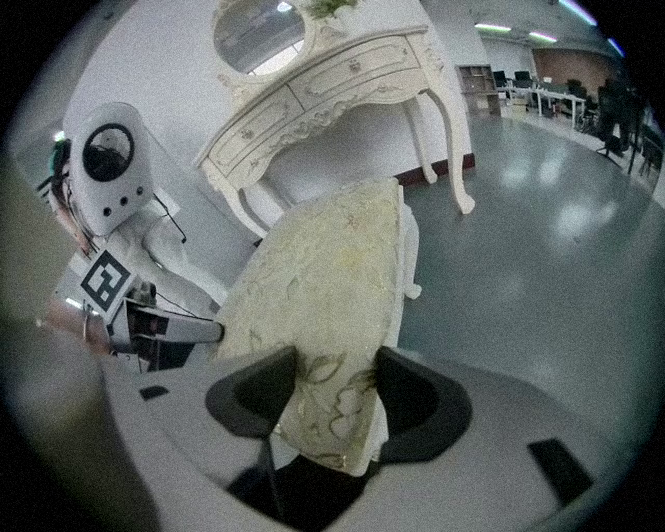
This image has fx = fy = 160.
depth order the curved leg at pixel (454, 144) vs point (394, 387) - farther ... The curved leg at pixel (454, 144).
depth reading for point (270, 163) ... 19.0in.
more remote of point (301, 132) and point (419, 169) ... Point (419, 169).
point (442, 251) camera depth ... 21.4in.
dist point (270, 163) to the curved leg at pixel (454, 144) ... 26.1in.
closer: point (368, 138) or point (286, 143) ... Point (286, 143).
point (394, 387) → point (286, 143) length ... 25.1in.
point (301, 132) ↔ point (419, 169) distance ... 30.8in.
